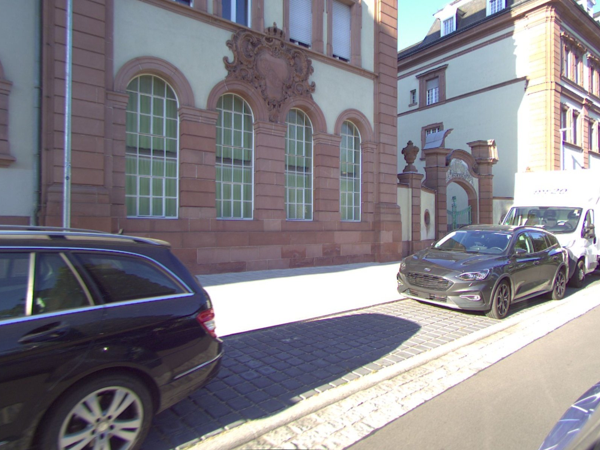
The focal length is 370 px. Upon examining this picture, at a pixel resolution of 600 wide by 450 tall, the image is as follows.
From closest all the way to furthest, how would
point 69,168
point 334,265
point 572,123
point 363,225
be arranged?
point 69,168 → point 334,265 → point 363,225 → point 572,123

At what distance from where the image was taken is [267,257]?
35.9 ft

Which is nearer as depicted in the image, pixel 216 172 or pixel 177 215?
pixel 177 215

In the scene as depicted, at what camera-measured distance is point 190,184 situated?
956cm

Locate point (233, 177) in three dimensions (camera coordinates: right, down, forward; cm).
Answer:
(-194, -132, 1070)

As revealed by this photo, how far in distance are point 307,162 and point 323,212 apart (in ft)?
5.98

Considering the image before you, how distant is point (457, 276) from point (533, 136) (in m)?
22.8

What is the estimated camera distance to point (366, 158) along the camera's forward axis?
1373cm

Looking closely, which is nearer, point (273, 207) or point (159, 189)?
point (159, 189)

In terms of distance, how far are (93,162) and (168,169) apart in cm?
215

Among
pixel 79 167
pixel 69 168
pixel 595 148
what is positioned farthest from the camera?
pixel 595 148

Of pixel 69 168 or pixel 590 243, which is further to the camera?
pixel 590 243

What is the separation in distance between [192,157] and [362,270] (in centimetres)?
574

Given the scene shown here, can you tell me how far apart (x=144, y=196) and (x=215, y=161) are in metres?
2.04

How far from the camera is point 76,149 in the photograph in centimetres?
783

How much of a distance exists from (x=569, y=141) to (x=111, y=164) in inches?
1096

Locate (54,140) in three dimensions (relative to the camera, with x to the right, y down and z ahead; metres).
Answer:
(-5.18, -1.71, 7.62)

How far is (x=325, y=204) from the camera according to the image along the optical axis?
12.4 metres

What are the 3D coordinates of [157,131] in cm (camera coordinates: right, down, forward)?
(-380, -239, 974)

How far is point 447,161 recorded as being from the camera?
18.8 metres

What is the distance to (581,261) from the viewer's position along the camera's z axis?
9.55m

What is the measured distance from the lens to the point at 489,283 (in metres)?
6.13

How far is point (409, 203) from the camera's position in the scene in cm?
1574
